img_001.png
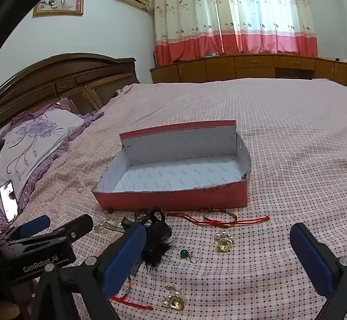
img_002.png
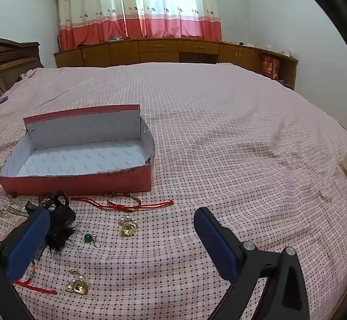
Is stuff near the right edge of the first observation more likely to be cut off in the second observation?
no
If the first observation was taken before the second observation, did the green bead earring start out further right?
yes
